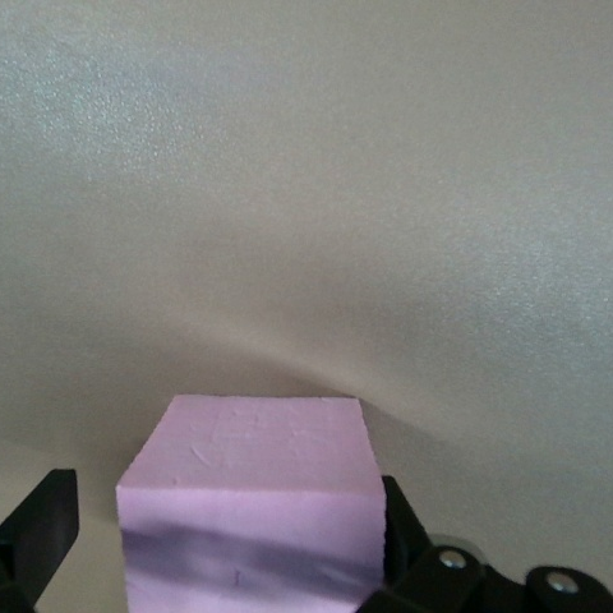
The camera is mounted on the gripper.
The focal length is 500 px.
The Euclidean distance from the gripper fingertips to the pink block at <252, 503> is 2 inches.
